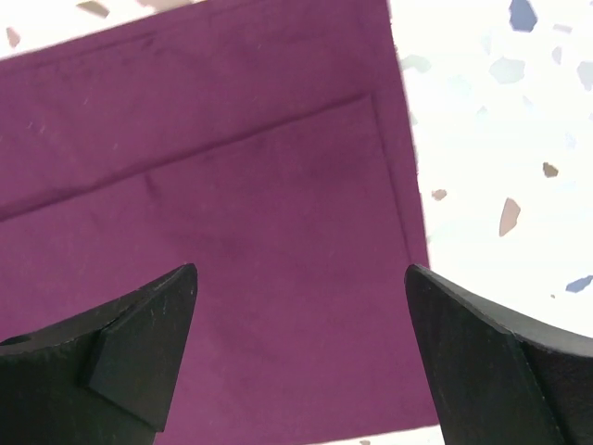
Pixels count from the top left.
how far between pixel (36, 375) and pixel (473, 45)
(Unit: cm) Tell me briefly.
The direct distance between pixel (36, 375) and pixel (473, 45) works out to 22.7 centimetres.
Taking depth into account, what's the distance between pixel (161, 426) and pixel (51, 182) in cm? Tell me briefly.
A straight line from pixel (161, 426) to pixel (51, 182) would be 18.7 centimetres long.
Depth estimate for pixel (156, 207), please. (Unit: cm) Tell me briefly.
The range from the camera to pixel (156, 207) is 23.5 centimetres.
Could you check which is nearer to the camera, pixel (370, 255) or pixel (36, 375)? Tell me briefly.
Of pixel (370, 255) and pixel (36, 375), the lower depth value goes to pixel (36, 375).
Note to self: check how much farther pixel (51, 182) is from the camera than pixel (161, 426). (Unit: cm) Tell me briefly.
Measured from the camera, pixel (51, 182) sits behind pixel (161, 426) by 11.5 centimetres.
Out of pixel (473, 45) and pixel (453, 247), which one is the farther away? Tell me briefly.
In this photo, of pixel (473, 45) and pixel (453, 247), the more distant one is pixel (453, 247).
